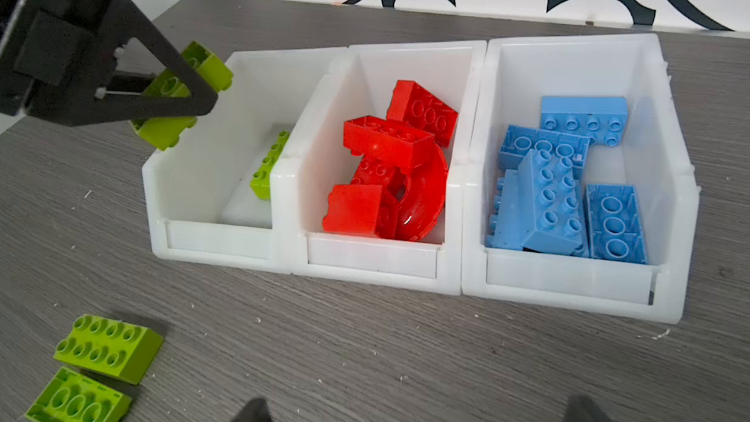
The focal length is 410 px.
The gripper lines up with the green brick at pixel column 113, row 348 by moving to the left.
Direction to move the gripper sideways, toward the lime green lego at pixel column 77, row 408: left.
